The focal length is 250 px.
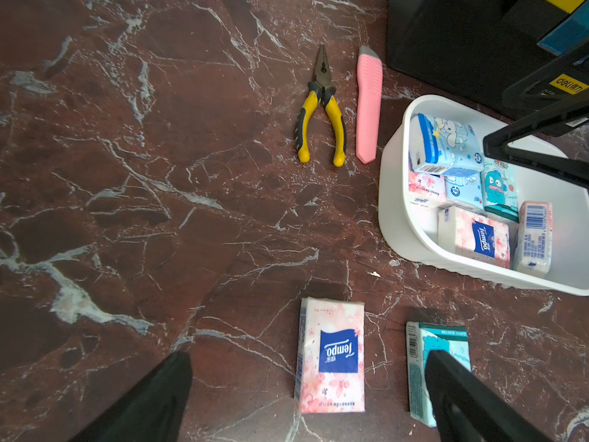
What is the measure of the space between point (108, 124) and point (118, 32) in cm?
10.1

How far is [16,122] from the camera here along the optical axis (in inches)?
8.45

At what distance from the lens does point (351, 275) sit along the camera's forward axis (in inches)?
9.61

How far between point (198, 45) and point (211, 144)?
0.382ft

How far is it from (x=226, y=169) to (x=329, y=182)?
0.106 metres

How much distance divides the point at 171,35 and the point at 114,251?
219 mm

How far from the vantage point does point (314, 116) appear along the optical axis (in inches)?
11.36

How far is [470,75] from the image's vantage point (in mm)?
326

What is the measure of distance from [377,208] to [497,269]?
0.391ft

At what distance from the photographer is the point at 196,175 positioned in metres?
0.237

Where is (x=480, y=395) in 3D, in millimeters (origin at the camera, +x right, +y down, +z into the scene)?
(52, 46, 67)

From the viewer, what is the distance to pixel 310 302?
0.201 meters

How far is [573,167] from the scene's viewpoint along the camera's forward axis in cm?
15.0

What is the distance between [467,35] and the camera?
0.278 metres

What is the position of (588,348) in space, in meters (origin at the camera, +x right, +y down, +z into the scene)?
(0.367, 0.149, 0.290)

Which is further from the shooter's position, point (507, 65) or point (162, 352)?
point (507, 65)

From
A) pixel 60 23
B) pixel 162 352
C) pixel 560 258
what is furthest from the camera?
pixel 560 258

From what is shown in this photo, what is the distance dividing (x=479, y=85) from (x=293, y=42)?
0.264 meters

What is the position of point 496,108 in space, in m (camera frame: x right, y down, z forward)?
(0.313, -0.163, 0.368)

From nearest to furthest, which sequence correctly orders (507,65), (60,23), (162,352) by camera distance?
1. (162,352)
2. (60,23)
3. (507,65)

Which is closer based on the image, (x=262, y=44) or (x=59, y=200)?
(x=59, y=200)

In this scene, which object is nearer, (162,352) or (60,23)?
(162,352)

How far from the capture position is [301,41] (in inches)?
12.46
